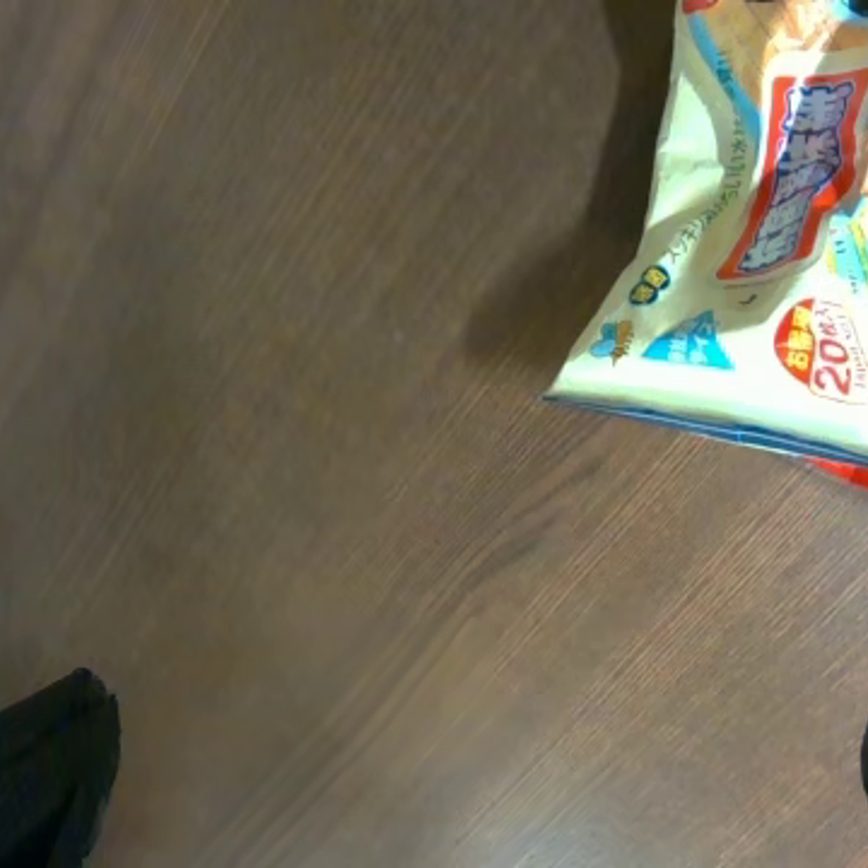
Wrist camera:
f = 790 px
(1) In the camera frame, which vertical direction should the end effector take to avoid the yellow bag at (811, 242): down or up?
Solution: down
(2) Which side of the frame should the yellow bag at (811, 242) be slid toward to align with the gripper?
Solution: left
